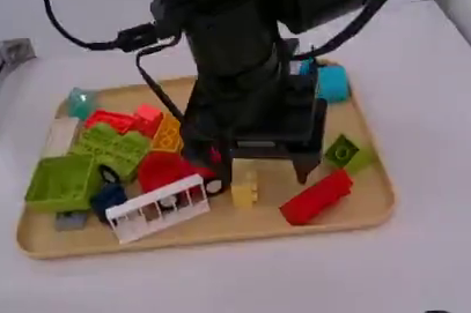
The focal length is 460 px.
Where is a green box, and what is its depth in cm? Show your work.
Pixel: (65, 181)
Opposite edges: (30, 183), (101, 183)
Apparent span = 101 - 30 = 71 px
True span ≈ 7.4 cm
Distance from the camera = focal length · true span / apparent span = 460 · 7.4 / 71 = 47.9 cm
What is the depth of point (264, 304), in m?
0.385
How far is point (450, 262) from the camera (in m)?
0.384
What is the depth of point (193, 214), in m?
0.457
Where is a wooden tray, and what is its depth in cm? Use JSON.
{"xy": [368, 207], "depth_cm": 43.3}
